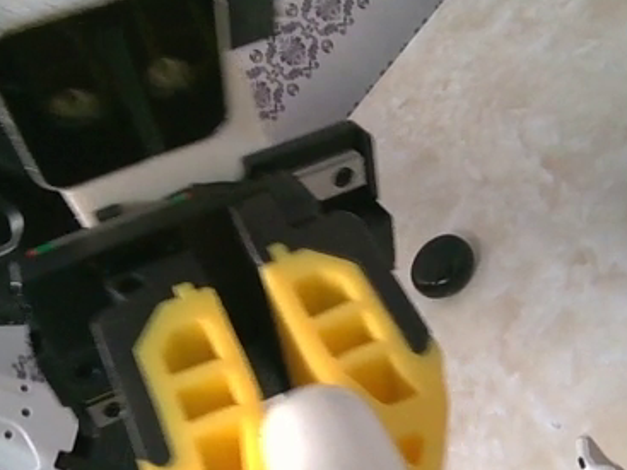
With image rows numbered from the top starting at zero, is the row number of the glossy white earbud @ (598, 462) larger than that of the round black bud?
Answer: yes
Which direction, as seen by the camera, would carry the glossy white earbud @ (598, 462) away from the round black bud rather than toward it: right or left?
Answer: right
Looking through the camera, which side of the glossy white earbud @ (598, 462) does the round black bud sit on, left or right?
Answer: left
